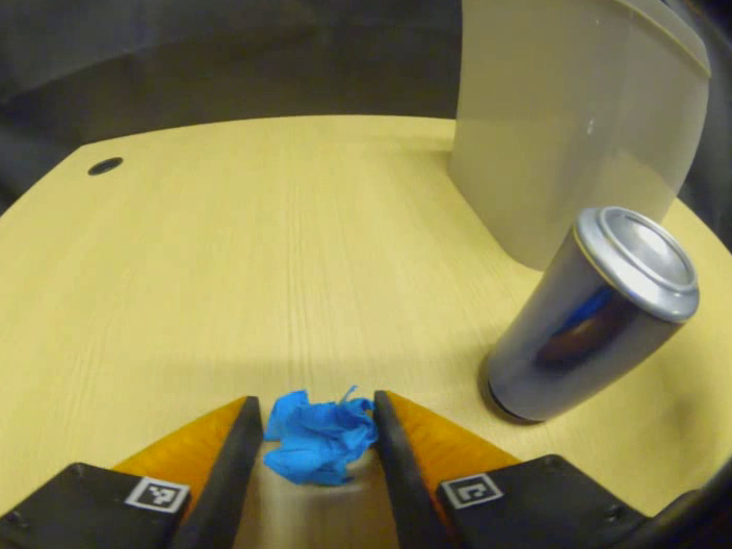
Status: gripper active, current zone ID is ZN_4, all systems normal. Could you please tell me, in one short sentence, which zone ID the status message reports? The reported zone ID is ZN_4.
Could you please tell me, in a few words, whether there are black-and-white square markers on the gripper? Yes, there are.
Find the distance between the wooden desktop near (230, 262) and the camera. 0.238 m
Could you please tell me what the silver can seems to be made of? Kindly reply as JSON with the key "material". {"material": "metal"}
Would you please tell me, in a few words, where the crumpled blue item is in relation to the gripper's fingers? Between the two gripper fingers.
